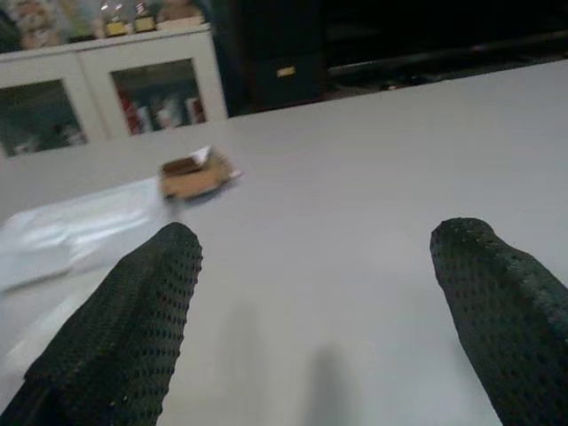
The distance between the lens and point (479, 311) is 3.1 inches.
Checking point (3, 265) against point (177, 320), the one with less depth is point (177, 320).
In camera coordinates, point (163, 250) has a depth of 3.1 inches.
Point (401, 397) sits 6.9 inches from the camera.
